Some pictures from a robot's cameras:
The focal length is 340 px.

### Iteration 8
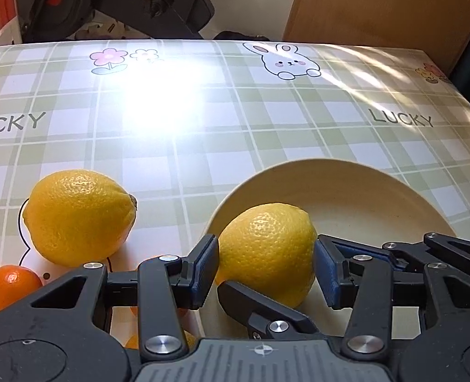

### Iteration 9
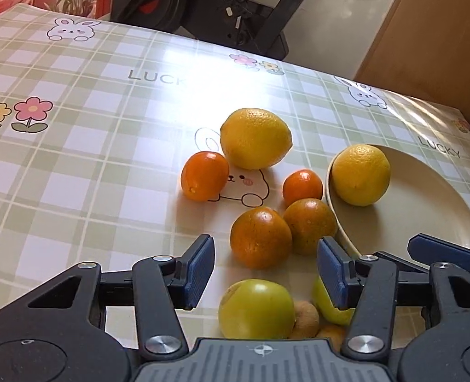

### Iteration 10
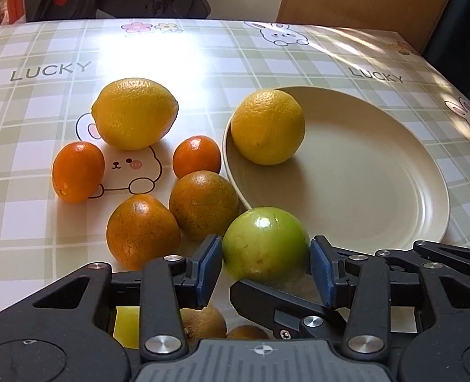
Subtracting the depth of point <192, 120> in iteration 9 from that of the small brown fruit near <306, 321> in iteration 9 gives -5 inches.
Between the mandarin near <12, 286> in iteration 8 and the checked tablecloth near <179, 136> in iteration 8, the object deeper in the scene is the checked tablecloth.
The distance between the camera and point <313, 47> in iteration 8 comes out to 16 inches.
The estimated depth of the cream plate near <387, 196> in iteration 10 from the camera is 11 inches.
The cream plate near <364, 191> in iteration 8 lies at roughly 10 inches from the camera.
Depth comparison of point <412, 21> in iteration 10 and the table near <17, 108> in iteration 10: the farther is point <412, 21> in iteration 10.
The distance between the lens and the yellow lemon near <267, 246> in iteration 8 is 6 inches.
